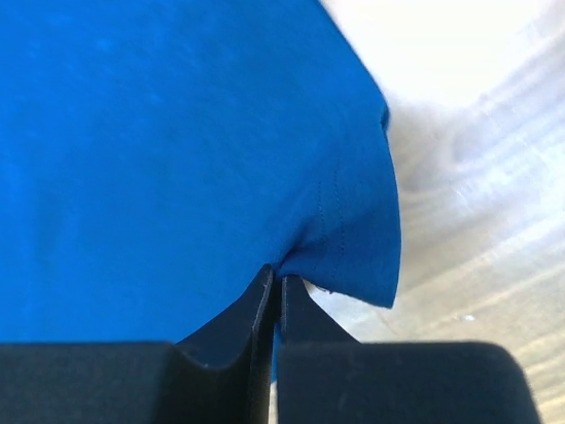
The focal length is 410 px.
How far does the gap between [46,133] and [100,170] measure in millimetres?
35

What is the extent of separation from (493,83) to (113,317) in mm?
221

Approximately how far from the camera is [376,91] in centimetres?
16.5

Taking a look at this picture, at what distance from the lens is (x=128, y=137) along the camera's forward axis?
0.20 meters

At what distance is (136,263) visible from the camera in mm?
216

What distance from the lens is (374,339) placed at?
0.630ft

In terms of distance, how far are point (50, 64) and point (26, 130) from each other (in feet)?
0.12

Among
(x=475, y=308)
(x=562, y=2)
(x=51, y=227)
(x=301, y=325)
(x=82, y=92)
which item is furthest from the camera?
(x=51, y=227)

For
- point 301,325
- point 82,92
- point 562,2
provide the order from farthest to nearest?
point 82,92
point 562,2
point 301,325

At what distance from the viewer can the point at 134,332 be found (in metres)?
0.23

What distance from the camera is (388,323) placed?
18.8 cm

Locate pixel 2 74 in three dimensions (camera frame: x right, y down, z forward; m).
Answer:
(-0.143, -0.070, 0.210)

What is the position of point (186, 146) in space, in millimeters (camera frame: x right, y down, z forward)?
(-45, -31, 193)

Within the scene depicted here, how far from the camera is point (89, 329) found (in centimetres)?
23.6

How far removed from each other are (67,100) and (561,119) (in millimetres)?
221

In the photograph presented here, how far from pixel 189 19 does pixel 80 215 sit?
0.12 meters

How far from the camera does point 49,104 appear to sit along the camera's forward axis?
0.679 feet

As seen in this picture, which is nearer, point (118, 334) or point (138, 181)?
point (138, 181)

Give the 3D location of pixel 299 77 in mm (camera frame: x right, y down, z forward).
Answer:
(8, -57, 172)

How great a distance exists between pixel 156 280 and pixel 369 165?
12.6cm

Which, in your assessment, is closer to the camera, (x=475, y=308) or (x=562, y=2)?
(x=562, y=2)

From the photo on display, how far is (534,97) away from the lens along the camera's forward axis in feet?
0.50
